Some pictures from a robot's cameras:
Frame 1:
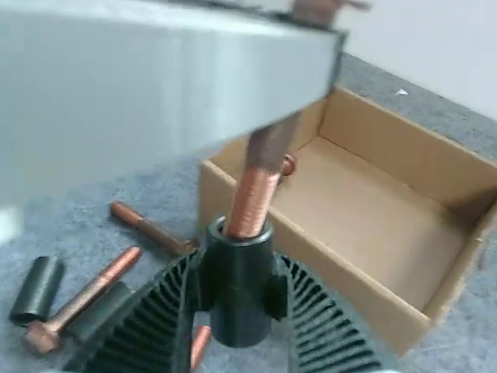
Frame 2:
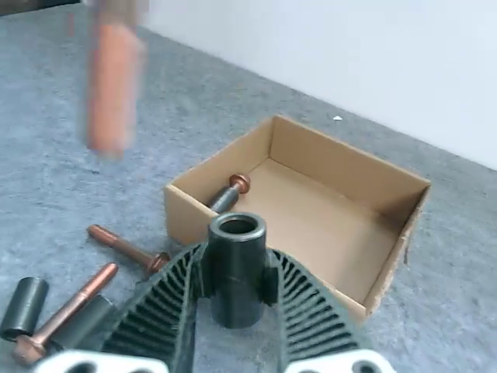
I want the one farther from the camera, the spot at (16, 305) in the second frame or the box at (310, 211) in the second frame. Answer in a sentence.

Of the spot at (16, 305) in the second frame and the box at (310, 211) in the second frame, the one farther from the camera is the box at (310, 211) in the second frame.

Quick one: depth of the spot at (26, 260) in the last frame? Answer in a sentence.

The spot at (26, 260) in the last frame is at a depth of 0.246 metres.

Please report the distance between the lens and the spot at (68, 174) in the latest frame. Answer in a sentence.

In camera coordinates, the spot at (68, 174) in the latest frame has a depth of 0.317 metres.

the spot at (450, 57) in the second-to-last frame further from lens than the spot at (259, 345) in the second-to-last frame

Yep.

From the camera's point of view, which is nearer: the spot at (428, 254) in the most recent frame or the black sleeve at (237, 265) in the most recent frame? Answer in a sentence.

Looking at the spot at (428, 254) in the most recent frame and the black sleeve at (237, 265) in the most recent frame, what sits nearer the lens is the black sleeve at (237, 265) in the most recent frame.

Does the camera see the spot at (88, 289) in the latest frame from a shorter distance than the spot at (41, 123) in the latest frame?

Yep.

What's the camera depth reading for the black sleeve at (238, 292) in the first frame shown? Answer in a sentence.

Along the camera's viewing axis, the black sleeve at (238, 292) in the first frame shown is 0.113 metres out.

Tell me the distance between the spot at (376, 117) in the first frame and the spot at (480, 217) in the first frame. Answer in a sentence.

The distance separating the spot at (376, 117) in the first frame and the spot at (480, 217) in the first frame is roughly 0.108 metres.

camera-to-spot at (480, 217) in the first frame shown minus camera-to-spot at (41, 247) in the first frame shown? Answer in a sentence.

Seen from the camera, the spot at (480, 217) in the first frame shown lies further off than the spot at (41, 247) in the first frame shown by about 0.045 metres.

